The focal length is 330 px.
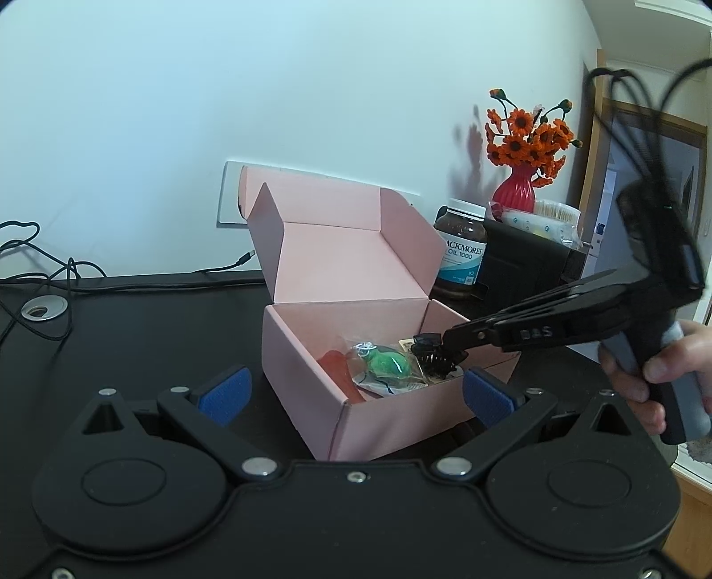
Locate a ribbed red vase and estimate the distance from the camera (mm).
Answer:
(514,191), 702 mm

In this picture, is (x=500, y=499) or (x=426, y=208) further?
(x=426, y=208)

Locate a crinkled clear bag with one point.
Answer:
[383, 365]

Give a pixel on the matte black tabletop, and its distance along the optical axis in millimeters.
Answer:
(147, 338), 252 millimeters

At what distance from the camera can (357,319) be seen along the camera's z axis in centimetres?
28.9

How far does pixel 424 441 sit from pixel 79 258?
1.449 ft

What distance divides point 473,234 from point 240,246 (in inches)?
14.58

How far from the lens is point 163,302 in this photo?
321 mm

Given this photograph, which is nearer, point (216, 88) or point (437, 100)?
point (216, 88)

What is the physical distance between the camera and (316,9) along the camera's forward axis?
0.39m

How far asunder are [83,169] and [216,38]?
244 millimetres

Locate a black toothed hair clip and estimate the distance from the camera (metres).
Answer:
(434,354), 0.265 metres

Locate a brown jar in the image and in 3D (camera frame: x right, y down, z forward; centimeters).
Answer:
[461, 247], at (17.1, -6.8, 51.8)

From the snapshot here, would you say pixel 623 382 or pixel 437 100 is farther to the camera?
pixel 437 100

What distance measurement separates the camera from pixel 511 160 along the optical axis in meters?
0.67

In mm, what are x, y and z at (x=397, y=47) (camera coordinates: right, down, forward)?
(78, -461, 507)

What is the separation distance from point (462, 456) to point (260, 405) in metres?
0.18

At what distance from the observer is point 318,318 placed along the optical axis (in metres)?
0.27

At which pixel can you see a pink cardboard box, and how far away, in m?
[312, 392], 0.176 m

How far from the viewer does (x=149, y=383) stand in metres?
0.20

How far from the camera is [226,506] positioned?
0.156 feet

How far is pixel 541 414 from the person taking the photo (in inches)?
2.92

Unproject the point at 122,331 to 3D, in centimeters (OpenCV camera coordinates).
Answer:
(-21.4, 3.8, 24.8)
